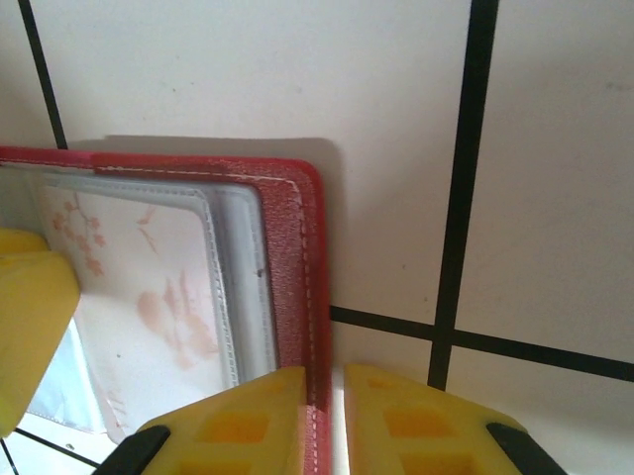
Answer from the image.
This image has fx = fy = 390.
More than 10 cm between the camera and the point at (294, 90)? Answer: No
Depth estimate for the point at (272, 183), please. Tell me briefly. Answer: Depth: 7.8 cm.
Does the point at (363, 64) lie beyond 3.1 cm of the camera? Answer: Yes
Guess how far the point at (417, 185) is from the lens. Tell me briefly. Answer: Somewhere near 7.1 cm.
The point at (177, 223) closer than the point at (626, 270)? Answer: No
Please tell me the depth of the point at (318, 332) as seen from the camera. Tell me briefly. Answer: Roughly 8.7 cm.
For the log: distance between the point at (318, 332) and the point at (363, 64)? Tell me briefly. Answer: It comes to 5.5 cm.
